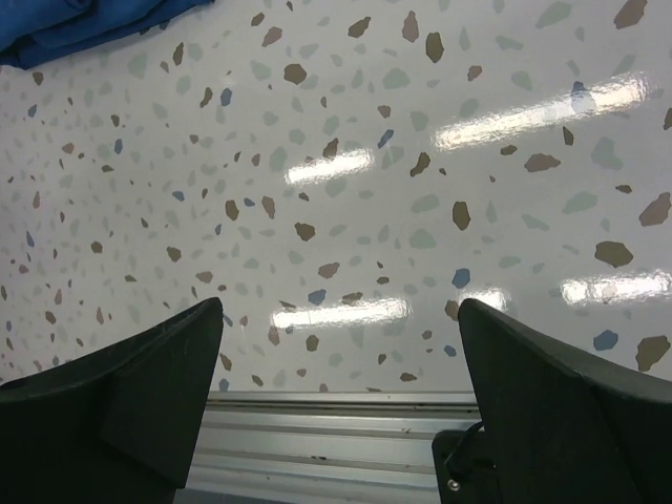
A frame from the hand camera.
From the camera's viewpoint, is the spot at pixel [353, 481] closer in than the spot at pixel [87, 203]? Return a boolean.
Answer: true
Say the depth of the spot at pixel [238, 145]. (in centimeters) Number only.
Answer: 36.3
How far does the camera sit from the spot at pixel [641, 100]? (in centimeters) Number only.
Answer: 24.3
